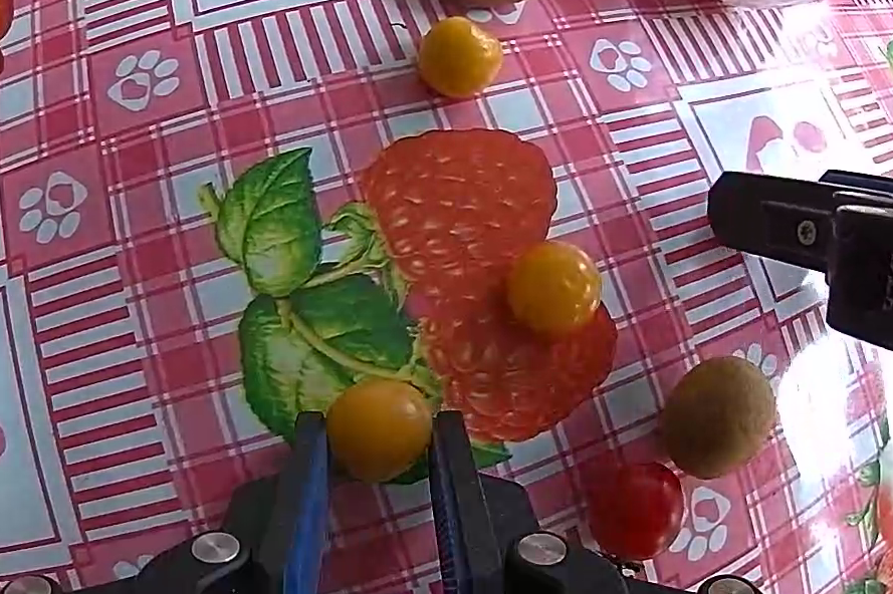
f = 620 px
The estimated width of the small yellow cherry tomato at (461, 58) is 2.0 centimeters.
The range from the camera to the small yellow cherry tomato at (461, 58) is 14.1 centimeters.
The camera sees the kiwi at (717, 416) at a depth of 11.5 centimeters.
